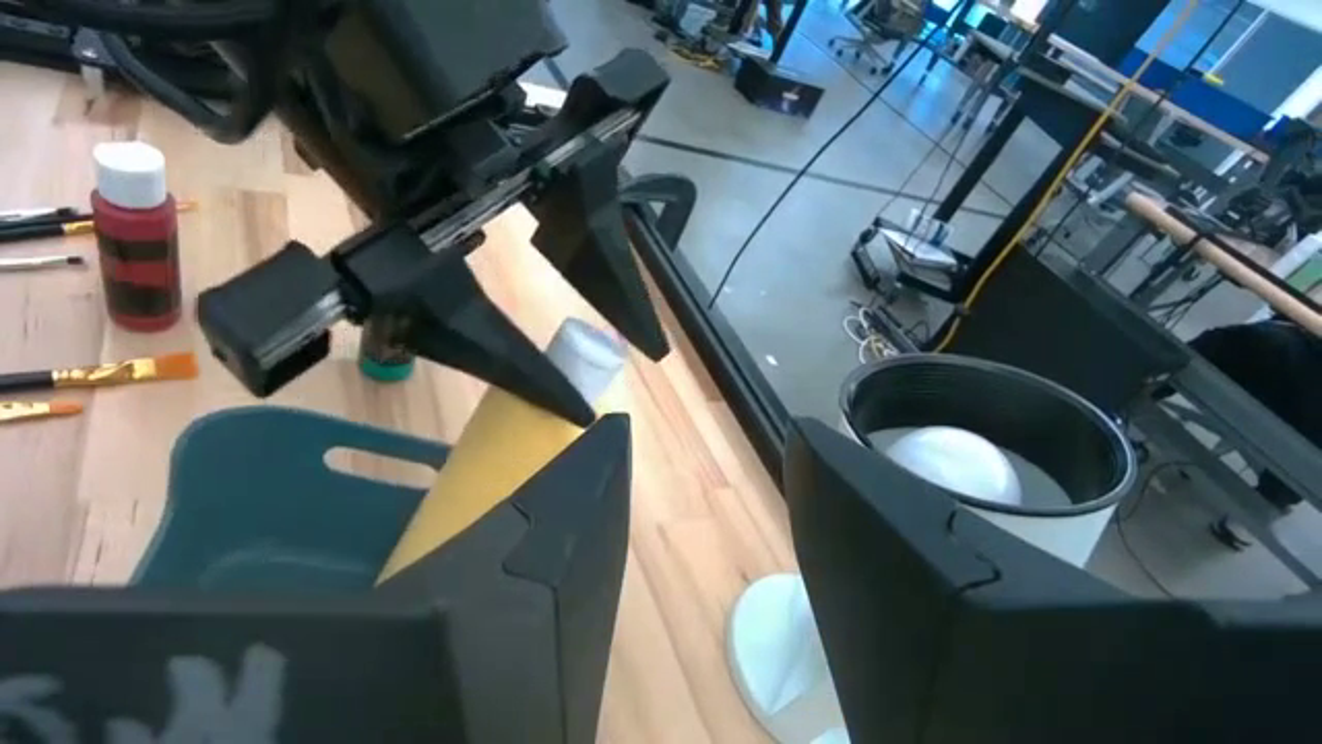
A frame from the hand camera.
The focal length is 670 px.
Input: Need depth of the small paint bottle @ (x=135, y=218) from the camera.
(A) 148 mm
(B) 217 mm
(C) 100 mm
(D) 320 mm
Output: D
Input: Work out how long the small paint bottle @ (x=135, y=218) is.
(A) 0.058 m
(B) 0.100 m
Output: B
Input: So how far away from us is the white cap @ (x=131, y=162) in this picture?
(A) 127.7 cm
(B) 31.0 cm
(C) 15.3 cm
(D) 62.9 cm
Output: B
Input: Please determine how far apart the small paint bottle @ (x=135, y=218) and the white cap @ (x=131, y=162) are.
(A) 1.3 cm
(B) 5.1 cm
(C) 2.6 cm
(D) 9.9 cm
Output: C
